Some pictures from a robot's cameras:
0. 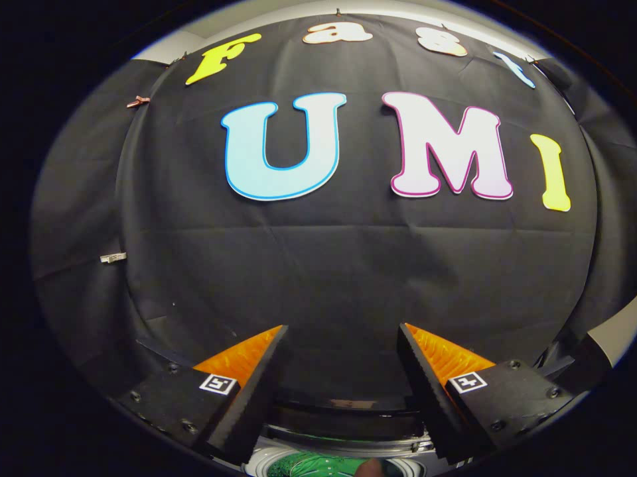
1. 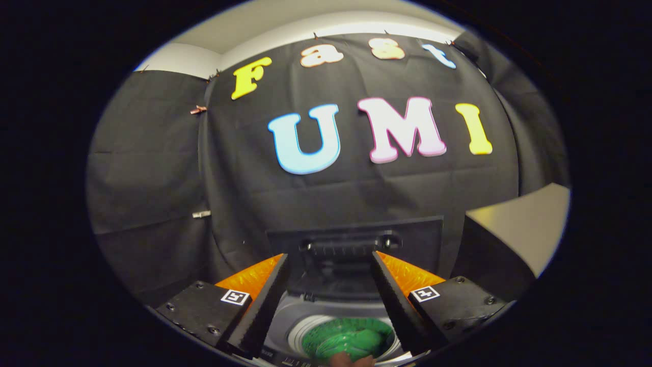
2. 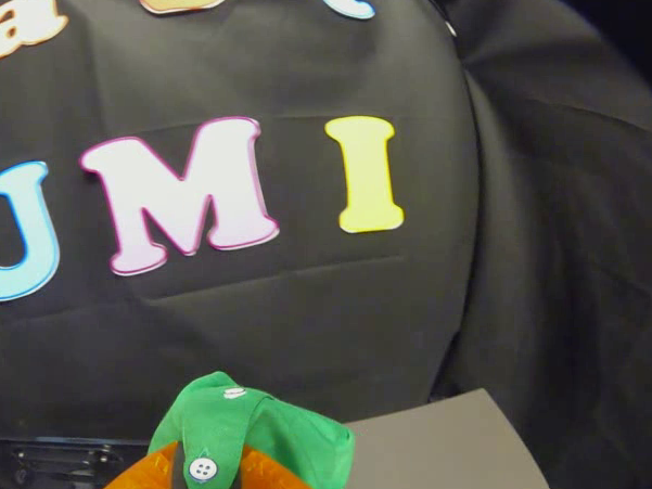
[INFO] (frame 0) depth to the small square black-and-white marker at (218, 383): 2.5 inches.
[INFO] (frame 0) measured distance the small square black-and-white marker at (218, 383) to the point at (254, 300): 19.0 inches.
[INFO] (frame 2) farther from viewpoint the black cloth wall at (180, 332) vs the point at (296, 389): The point at (296, 389).
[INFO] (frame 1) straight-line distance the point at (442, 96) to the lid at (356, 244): 32.2 inches.
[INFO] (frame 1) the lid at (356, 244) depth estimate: 11.3 inches.
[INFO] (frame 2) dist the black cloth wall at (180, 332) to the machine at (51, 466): 17.0 inches.
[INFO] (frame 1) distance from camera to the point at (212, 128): 28.5 inches.
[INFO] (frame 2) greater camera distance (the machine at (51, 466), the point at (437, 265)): The point at (437, 265).
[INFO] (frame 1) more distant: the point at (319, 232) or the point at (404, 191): The point at (404, 191).
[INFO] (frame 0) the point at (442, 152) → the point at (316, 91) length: 13.9 inches.
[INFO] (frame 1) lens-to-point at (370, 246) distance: 10.9 inches.
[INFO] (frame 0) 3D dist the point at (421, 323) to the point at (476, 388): 19.3 inches.
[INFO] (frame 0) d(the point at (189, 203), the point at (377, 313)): 22.9 inches.
